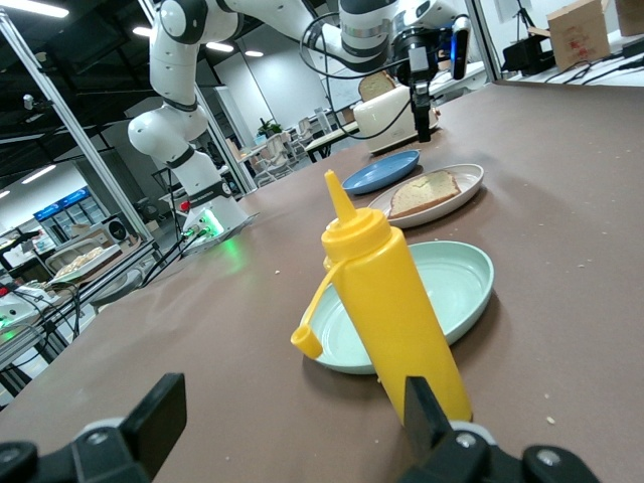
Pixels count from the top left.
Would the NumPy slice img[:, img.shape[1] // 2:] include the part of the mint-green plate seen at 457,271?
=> Yes
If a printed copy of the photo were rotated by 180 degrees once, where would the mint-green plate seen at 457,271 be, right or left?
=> Left
